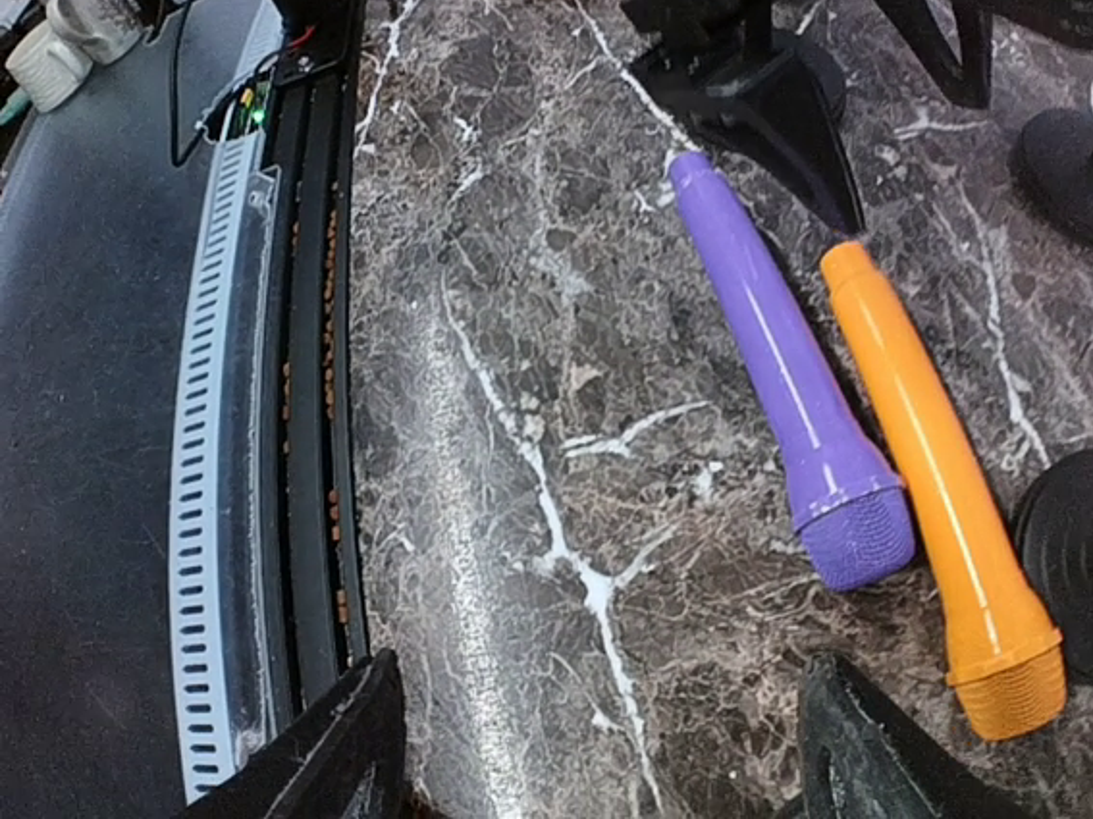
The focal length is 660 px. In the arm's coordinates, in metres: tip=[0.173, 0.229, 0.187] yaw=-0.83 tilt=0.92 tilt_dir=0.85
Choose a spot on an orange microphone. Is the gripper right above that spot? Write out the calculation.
Orange microphone: pixel (1005, 644)
Going straight down, the gripper lands at: (662, 675)
Gap right in the picture ≈ 0.132 m
Gap up in the picture ≈ -0.001 m
Picture right, in the arm's axes = (cos(yaw), sin(yaw)) = (cos(-0.83), sin(-0.83)) = (0.675, -0.738)
Picture up, in the arm's axes = (-sin(yaw), cos(yaw)) = (0.738, 0.675)
Move = gap right × picture right + gap up × picture up = 0.132 × (0.675, -0.738) + (-0.001) × (0.738, 0.675) = (0.088, -0.098) m
Target = tip + move = (0.173, 0.229) + (0.088, -0.098) = (0.261, 0.131) m
Length of the move = √(0.088² + (-0.098)²) = 0.132 m
Lined up (within 0.02 m)? 0.132 ≥ 0.02, so no
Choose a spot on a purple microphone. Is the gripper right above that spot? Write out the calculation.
Purple microphone: pixel (845, 496)
Going straight down, the gripper lands at: (662, 675)
Gap right in the picture ≈ 0.072 m
Gap up in the picture ≈ 0.062 m
Picture right, in the arm's axes = (cos(yaw), sin(yaw)) = (cos(-0.83), sin(-0.83)) = (0.675, -0.738)
Picture up, in the arm's axes = (-sin(yaw), cos(yaw)) = (0.738, 0.675)
Move = gap right × picture right + gap up × picture up = 0.072 × (0.675, -0.738) + 0.062 × (0.738, 0.675) = (0.094, -0.011) m
Target = tip + move = (0.173, 0.229) + (0.094, -0.011) = (0.267, 0.218) m
Length of the move = √(0.094² + (-0.011)²) = 0.095 m
Lined up (within 0.02 m)? 0.095 ≥ 0.02, so no
